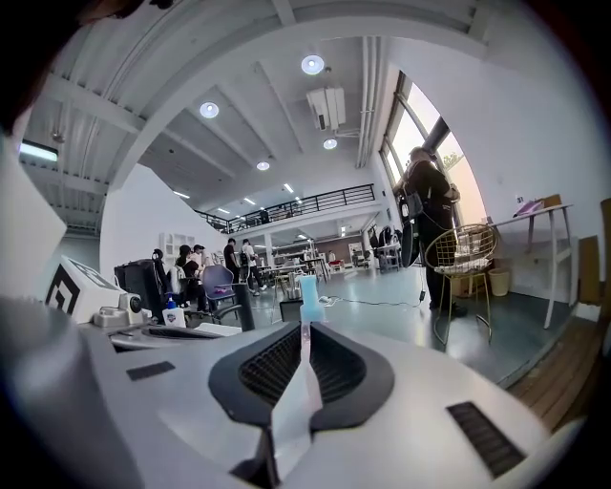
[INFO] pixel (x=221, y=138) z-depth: 14 ft.
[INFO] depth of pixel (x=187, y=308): 6 ft.
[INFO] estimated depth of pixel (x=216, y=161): 18 ft.
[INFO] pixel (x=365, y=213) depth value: 18 ft.
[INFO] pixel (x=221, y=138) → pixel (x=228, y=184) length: 10 ft.
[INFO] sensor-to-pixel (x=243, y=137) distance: 16 ft.
